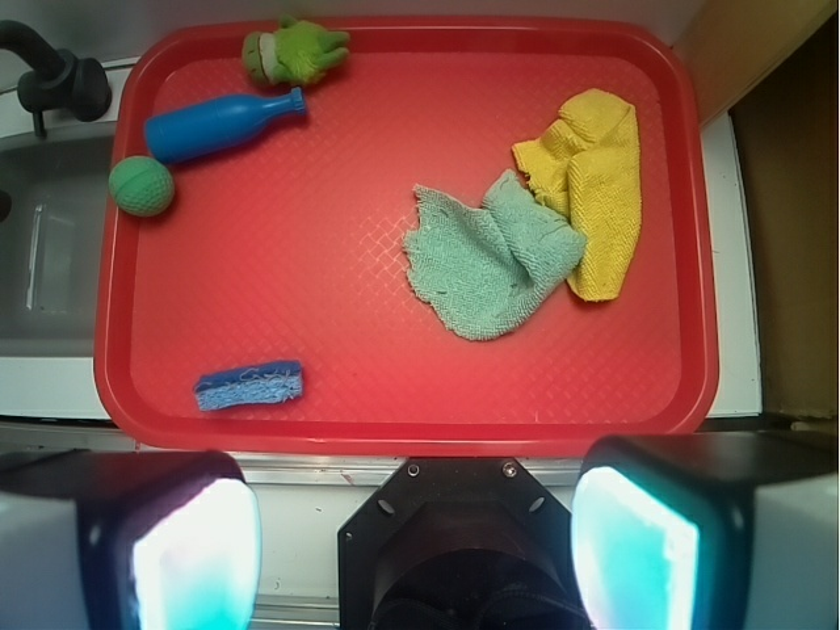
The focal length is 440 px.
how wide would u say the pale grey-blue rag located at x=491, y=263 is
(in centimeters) 11.0 centimeters
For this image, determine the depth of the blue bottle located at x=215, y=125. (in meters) 0.284 meters
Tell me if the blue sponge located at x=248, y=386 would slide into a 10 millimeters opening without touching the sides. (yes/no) no
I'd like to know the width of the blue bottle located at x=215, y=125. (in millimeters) 33 millimeters
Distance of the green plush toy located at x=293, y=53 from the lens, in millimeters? 285 millimeters
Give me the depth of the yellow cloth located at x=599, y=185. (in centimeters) 25.7 centimeters
